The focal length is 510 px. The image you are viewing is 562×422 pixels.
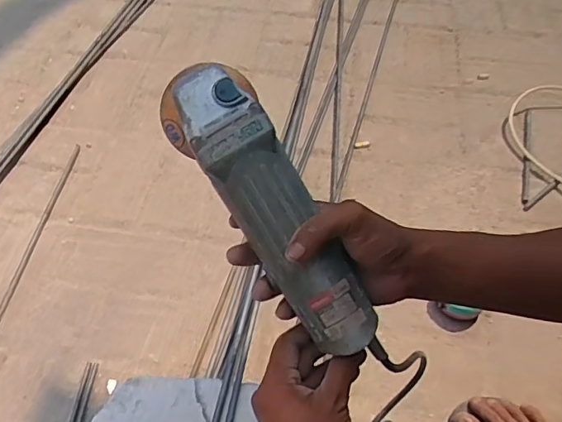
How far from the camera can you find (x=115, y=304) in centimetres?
73.4

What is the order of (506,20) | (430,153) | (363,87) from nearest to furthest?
1. (430,153)
2. (363,87)
3. (506,20)

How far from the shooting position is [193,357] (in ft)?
2.249

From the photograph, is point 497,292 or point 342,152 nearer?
point 497,292

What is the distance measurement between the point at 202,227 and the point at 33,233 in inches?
10.55

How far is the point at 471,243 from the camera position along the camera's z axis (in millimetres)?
424

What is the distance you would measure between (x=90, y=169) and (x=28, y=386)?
0.387 meters

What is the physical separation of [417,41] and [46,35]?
851 mm

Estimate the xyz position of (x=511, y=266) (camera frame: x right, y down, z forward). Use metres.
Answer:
(0.186, 0.045, 0.417)

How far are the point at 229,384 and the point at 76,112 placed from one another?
66.6 centimetres

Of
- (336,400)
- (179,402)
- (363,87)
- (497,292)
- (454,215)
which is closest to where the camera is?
(336,400)

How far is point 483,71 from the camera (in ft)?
3.637

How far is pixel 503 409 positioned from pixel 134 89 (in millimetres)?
862

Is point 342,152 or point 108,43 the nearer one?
point 342,152

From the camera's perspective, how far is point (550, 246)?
1.419 ft

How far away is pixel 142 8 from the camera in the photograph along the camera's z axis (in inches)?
47.81

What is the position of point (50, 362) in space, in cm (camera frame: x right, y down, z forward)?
(-30.9, 20.3, 68.1)

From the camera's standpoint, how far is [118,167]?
91.0 centimetres

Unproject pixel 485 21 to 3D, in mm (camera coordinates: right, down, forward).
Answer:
(488, -452, 1228)

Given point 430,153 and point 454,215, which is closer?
point 454,215

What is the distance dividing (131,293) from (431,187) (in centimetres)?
52.6

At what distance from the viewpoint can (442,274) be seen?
0.416m

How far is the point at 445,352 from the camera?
0.712m
